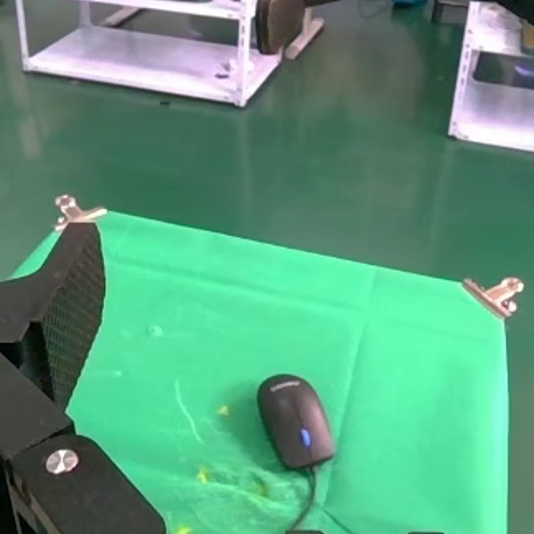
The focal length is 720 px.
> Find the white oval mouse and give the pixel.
not visible
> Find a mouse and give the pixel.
[297, 419]
